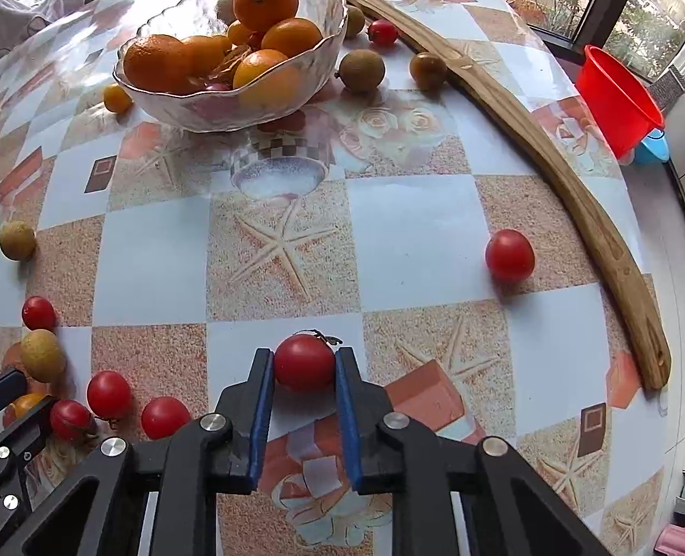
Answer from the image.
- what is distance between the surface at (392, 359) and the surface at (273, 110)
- 12.3 cm
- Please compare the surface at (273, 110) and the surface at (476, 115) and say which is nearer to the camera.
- I'd say the surface at (273, 110).
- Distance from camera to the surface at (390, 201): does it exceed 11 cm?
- Yes
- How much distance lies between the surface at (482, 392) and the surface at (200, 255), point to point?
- They're about 13.9 cm apart.
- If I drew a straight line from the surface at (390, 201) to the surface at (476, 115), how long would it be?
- The distance is about 8.6 cm.
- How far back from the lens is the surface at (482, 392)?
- 12.7 cm.
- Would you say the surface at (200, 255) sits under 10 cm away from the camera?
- No
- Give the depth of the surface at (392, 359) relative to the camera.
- It's about 13.1 cm away.
